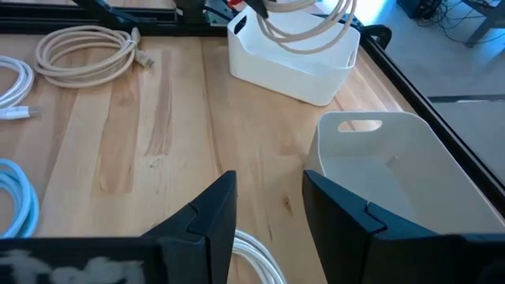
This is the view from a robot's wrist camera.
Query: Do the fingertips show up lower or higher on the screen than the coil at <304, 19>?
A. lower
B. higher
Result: A
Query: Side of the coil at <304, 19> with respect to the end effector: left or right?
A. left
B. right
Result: B
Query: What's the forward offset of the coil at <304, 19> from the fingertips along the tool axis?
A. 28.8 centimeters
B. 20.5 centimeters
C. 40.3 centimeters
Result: C
